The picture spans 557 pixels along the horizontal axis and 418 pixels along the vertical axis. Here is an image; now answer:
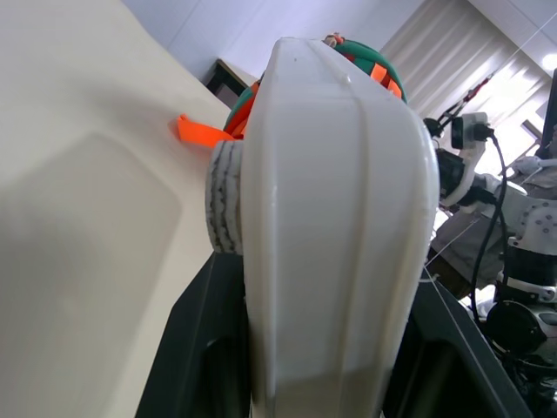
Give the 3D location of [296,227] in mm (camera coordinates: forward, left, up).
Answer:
(56, -3, -3)

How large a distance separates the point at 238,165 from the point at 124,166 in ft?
0.858

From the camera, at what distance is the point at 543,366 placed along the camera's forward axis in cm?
35.0

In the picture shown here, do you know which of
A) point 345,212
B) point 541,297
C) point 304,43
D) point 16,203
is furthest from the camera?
point 541,297

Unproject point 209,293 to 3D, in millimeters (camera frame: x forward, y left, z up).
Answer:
(66, 13, -16)

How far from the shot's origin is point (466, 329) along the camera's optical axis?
0.199 feet

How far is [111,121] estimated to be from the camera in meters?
0.338

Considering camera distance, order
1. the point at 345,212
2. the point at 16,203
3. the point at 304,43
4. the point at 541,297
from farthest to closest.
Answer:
the point at 541,297 → the point at 16,203 → the point at 304,43 → the point at 345,212

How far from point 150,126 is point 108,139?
0.083m

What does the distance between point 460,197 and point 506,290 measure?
117 millimetres

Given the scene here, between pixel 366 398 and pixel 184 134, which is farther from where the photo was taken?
pixel 184 134

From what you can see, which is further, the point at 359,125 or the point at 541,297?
the point at 541,297

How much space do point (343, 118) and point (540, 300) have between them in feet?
1.404

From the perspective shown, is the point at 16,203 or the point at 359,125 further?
the point at 16,203

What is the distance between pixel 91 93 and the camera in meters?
0.351

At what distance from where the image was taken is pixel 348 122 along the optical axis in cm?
6.0

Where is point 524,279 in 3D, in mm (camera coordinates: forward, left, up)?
(377, -273, -77)

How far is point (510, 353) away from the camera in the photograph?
363 mm

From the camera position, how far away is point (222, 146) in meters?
0.076

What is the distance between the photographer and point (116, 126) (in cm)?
33.7

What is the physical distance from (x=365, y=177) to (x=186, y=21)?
3.300ft

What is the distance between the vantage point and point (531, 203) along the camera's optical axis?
37.4cm

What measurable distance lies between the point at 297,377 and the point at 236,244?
27 millimetres
